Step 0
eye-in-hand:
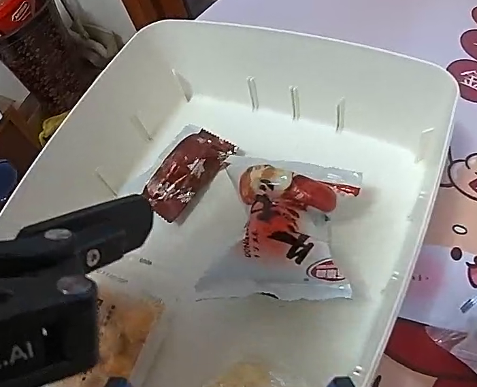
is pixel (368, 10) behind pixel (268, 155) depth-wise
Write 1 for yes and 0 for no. 1
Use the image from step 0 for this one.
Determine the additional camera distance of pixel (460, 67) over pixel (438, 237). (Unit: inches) 3.4 in
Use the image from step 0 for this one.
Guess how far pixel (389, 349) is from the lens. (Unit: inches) 9.3 in
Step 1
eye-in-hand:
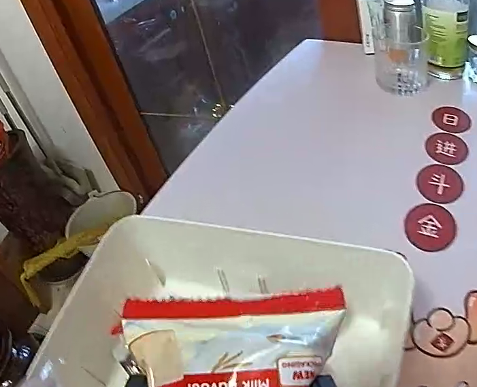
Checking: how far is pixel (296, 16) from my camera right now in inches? 31.2 in
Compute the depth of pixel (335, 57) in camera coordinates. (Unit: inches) 26.6 in
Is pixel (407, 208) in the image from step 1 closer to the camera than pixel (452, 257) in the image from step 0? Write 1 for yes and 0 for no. 0
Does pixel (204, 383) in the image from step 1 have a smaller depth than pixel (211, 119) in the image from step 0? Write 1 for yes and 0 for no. 1
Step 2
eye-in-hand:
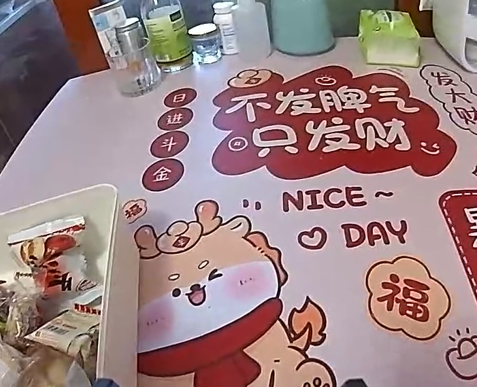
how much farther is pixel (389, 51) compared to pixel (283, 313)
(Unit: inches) 12.2 in
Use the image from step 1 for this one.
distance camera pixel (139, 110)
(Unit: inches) 47.9 in
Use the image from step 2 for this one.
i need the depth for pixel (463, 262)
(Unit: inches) 14.5 in
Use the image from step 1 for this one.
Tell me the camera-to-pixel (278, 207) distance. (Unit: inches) 17.6 in
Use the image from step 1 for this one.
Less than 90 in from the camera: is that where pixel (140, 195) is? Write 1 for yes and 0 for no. 1
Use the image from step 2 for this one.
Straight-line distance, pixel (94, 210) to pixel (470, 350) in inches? 15.0 in
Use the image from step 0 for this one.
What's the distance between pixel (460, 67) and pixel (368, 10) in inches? 5.0 in
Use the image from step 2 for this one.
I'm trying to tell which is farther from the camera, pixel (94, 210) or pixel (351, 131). Pixel (351, 131)
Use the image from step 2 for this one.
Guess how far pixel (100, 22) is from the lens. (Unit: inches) 29.9 in
